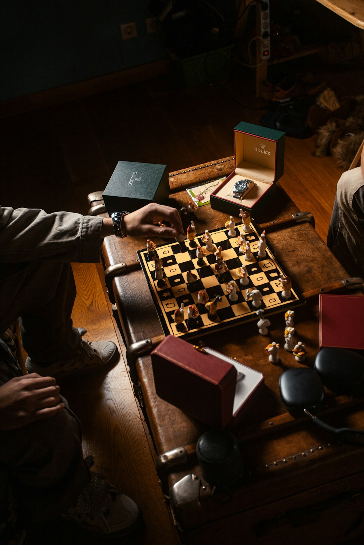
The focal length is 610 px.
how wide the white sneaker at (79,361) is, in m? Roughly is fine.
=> 0.1 m
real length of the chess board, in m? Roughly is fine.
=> 0.3 m
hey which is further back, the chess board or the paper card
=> the paper card
